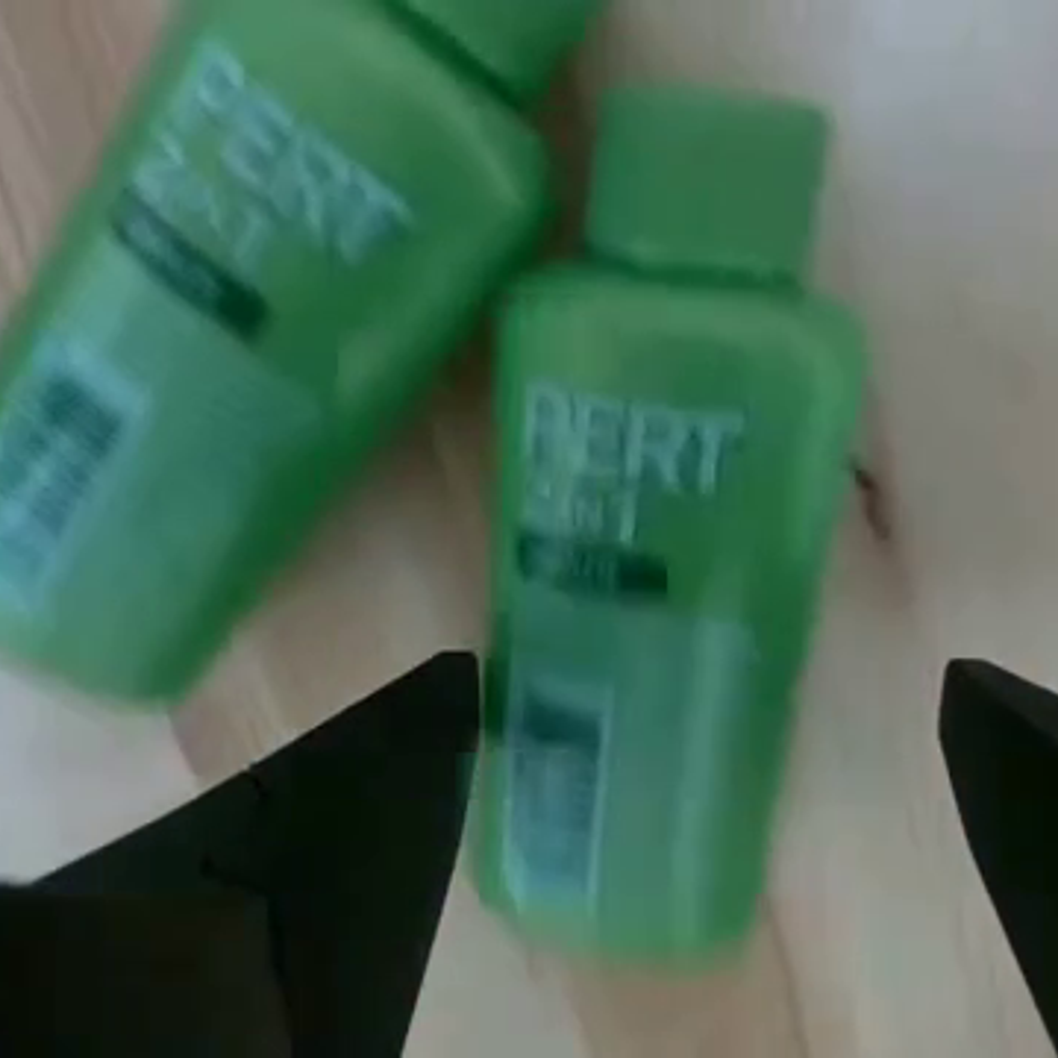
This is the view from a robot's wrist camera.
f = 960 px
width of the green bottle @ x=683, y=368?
About 0.032 meters.

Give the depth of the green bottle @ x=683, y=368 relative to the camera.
I'd estimate 0.087 meters.

